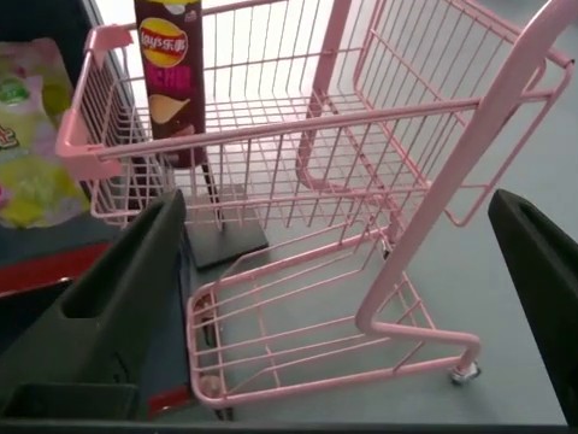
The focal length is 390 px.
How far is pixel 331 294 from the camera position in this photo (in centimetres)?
104.4

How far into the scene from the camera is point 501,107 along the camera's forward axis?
34.4 centimetres

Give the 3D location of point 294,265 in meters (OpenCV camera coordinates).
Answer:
(0.014, 0.134, 1.070)

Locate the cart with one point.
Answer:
[318,124]

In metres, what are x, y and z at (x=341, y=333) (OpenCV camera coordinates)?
(0.129, 0.289, 0.970)

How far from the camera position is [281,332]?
972mm

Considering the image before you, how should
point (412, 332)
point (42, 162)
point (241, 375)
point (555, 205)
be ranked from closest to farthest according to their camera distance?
point (42, 162) < point (412, 332) < point (241, 375) < point (555, 205)

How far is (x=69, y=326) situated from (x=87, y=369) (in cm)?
1.0

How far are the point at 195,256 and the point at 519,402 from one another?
2.983 ft

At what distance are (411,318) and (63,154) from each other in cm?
88.7

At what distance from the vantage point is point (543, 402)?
0.93 meters

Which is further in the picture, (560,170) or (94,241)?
(560,170)

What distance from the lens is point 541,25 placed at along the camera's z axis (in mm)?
303

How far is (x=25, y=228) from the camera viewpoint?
578 mm

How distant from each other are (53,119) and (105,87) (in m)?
0.15

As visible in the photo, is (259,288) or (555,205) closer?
(259,288)

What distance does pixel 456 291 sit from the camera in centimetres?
111.7

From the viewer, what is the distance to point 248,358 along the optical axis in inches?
35.98
